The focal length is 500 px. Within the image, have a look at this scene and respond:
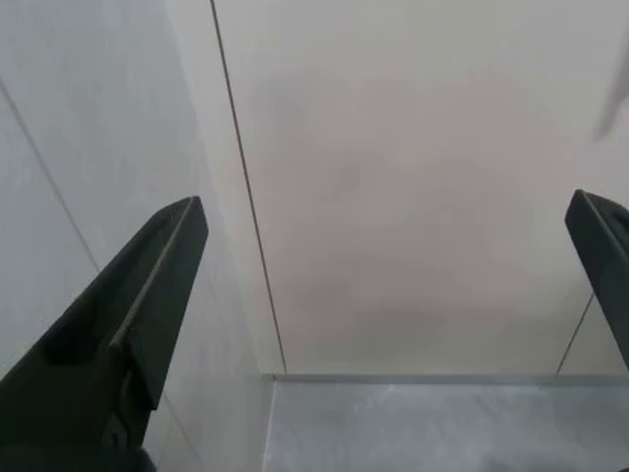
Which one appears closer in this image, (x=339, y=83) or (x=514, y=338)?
(x=339, y=83)

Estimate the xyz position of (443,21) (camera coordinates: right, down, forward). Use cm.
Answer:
(9.7, -16.1, 36.2)

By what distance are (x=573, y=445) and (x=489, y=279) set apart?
0.32m

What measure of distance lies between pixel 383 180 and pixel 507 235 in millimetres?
148

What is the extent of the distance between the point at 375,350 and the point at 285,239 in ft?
0.73

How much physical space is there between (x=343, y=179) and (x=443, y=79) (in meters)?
0.13

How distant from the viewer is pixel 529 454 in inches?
26.30

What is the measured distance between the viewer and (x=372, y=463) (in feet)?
2.31

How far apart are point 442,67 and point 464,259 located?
0.22m

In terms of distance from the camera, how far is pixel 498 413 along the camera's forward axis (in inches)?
27.99

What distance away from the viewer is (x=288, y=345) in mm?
666

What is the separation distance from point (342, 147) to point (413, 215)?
105 mm

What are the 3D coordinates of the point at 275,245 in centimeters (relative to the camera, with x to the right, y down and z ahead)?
(-4.1, 1.0, 54.1)

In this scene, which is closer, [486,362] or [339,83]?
[339,83]

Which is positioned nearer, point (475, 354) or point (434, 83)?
point (434, 83)

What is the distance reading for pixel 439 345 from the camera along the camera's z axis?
64.0cm

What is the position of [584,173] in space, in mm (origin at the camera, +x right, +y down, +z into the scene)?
(250, -58, 439)

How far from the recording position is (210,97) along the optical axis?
42.7 cm

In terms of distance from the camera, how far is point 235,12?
37.4cm

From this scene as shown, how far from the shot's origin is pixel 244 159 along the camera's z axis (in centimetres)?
46.7

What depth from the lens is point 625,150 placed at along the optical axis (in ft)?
1.37
